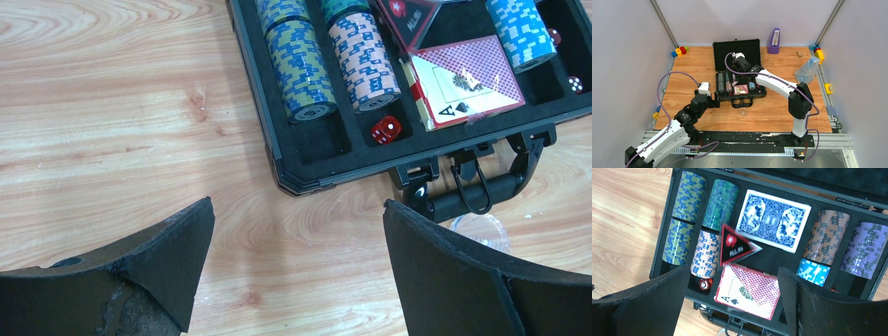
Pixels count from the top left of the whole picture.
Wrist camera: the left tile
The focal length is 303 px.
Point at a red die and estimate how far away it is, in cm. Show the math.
Location: (385, 130)
Edge pixels: (375, 140), (398, 120)
Apparent span = √((398 - 375)² + (140 - 120)²) = 30 px
Real span ≈ 2.4 cm
Depth = focal length × real span / apparent span = 303 × 2.4 / 30 = 24.2 cm
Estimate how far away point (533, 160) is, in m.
0.27
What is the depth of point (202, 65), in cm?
27.4
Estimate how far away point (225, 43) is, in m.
0.28
